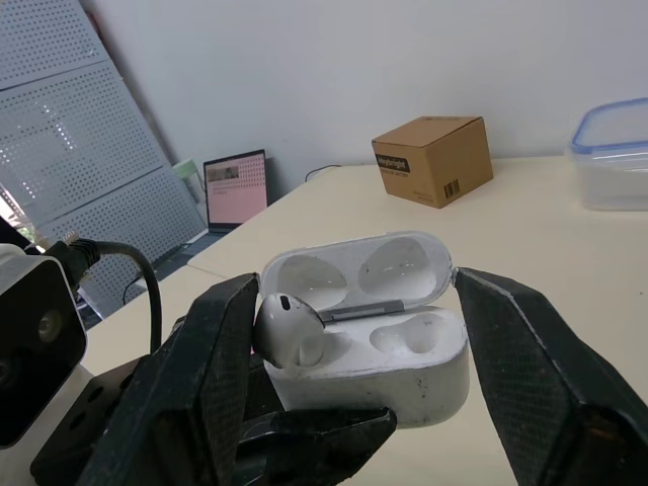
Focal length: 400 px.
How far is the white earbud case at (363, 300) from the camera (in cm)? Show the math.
Physical size ≈ 4.3 cm
Endpoints: (360, 239), (369, 407)
Apparent size = sqrt((369 - 360)^2 + (407 - 239)^2) = 168 px
Distance from the camera = focal length * physical size / apparent size = 400 * 4.3 / 168 = 10.2 cm
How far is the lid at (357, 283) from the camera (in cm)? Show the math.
Physical size ≈ 2.1 cm
Endpoints: (350, 241), (363, 316)
Apparent size = sqrt((363 - 350)^2 + (316 - 241)^2) = 76 px
Distance from the camera = focal length * physical size / apparent size = 400 * 2.1 / 76 = 11.1 cm
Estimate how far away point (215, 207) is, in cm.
104.7
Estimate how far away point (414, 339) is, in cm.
10.2
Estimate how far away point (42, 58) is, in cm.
96.1
